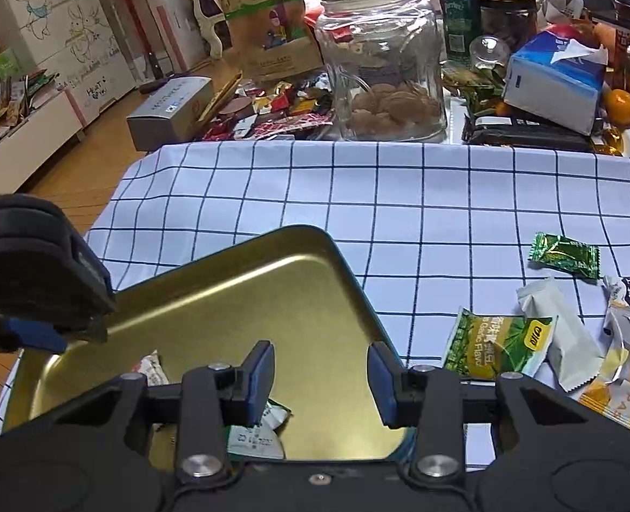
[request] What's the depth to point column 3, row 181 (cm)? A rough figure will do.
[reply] ~137 centimeters
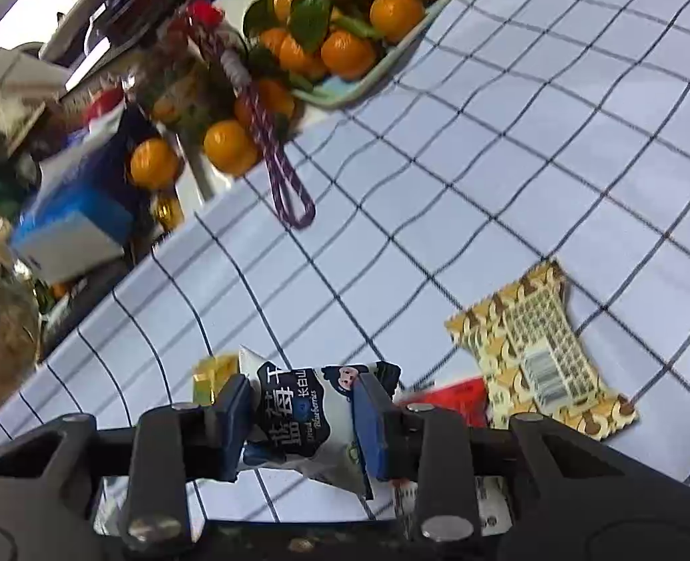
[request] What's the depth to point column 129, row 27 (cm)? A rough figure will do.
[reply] ~37 centimeters
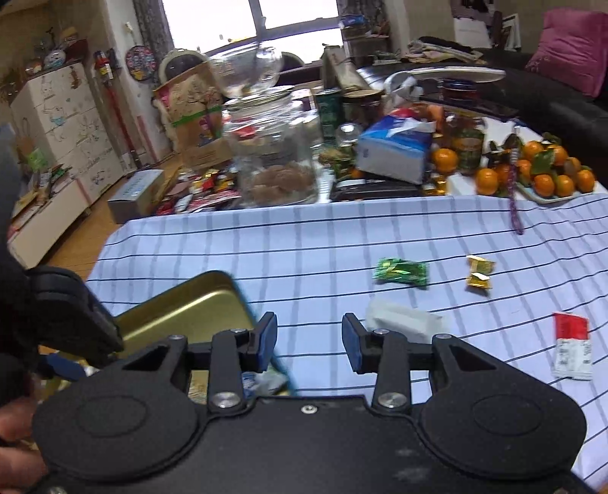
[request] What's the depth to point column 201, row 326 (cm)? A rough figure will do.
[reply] ~29 centimeters
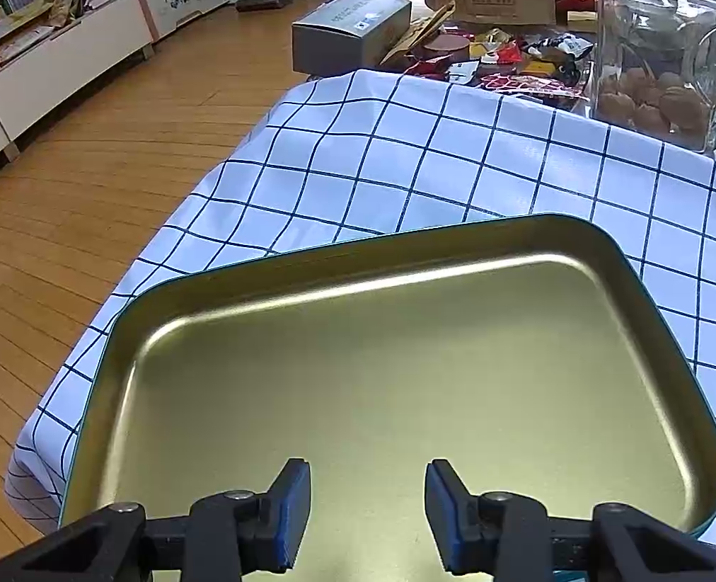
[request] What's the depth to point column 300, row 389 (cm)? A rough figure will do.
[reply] ~28 centimeters
